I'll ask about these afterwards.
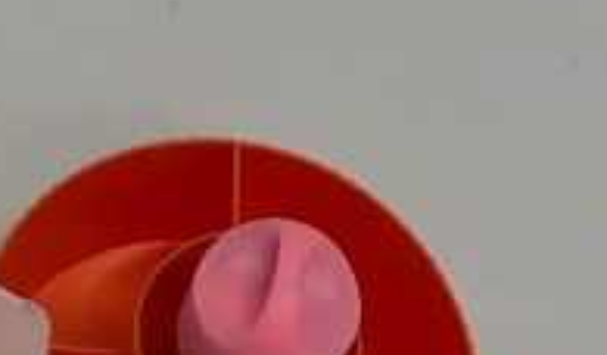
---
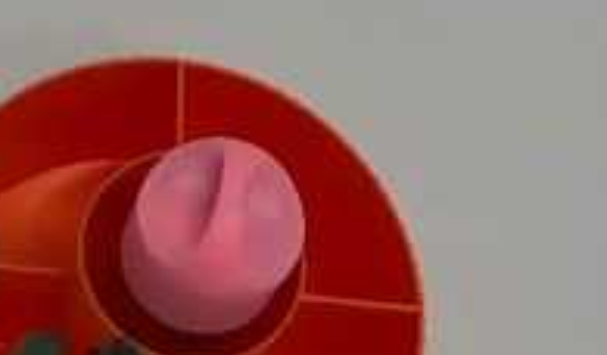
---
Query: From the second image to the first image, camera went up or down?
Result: up
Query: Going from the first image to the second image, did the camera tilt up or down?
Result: down
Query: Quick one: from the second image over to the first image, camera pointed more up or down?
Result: up
